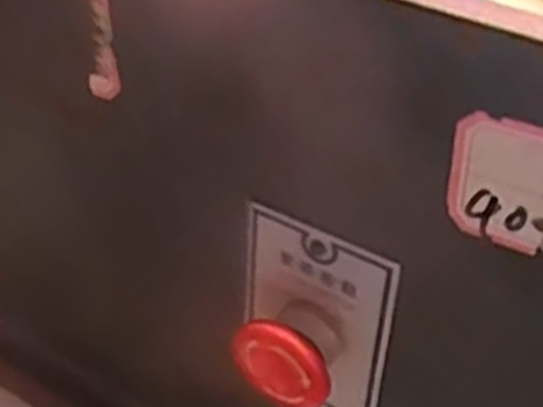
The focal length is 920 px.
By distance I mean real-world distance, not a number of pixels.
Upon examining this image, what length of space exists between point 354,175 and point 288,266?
0.118 m

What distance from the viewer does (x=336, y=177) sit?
451 millimetres

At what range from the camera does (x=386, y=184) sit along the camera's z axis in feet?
1.474

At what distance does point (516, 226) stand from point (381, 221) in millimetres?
183

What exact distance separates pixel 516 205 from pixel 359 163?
17.1cm

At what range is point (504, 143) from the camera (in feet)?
0.881

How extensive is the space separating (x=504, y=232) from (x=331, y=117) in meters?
0.157

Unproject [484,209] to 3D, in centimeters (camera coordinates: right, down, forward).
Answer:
(6.5, 0.2, 28.5)

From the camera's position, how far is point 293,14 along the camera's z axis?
38.0 centimetres

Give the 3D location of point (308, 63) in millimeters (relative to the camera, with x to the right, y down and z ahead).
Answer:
(16, -62, 402)

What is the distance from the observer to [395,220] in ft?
1.509

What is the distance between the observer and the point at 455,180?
0.284 metres

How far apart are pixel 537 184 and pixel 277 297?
0.123 m

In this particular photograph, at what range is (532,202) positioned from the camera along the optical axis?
0.275m

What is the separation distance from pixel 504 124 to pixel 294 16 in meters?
0.142

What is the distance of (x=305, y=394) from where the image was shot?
1.111ft

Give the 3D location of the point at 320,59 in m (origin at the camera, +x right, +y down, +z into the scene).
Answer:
(0.021, -0.063, 0.402)

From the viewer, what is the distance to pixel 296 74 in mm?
408
